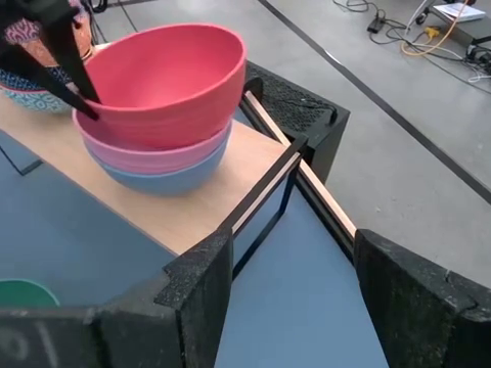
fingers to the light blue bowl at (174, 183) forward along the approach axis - 0.204m.
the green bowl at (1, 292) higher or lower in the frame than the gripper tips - Lower.
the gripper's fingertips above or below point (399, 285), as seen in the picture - Above.
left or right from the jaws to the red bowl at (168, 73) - Left.
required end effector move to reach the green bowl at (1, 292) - 0.310m to the left, 0.187m down and 0.211m forward.
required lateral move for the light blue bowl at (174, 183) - Left.
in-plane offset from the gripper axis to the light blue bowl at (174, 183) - 0.097m to the left and 0.053m down.
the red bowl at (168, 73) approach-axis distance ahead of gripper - 0.288m.
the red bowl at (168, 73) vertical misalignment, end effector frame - 0.046m up.
